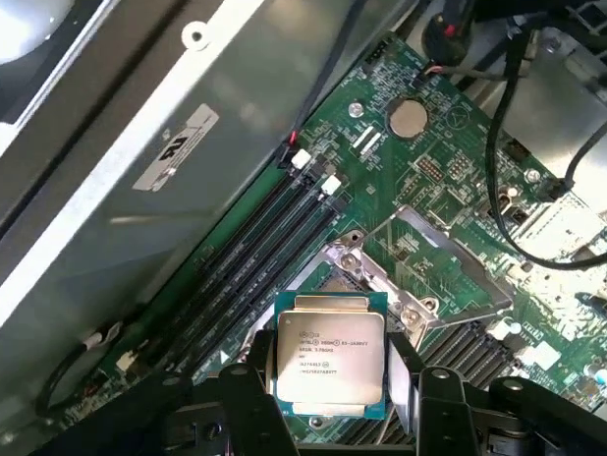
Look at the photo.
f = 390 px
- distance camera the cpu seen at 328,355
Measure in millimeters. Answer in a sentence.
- The range from the camera to the cpu seen at 328,355 is 137 mm.
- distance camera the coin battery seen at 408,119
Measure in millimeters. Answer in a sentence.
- The range from the camera to the coin battery seen at 408,119 is 209 mm.
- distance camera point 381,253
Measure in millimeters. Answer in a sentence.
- The range from the camera to point 381,253 is 219 mm.
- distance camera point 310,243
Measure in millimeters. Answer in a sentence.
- The range from the camera to point 310,243 is 218 mm.
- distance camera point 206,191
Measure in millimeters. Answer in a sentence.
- The range from the camera to point 206,191 is 167 mm.
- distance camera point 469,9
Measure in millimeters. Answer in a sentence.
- The range from the camera to point 469,9 is 209 mm.
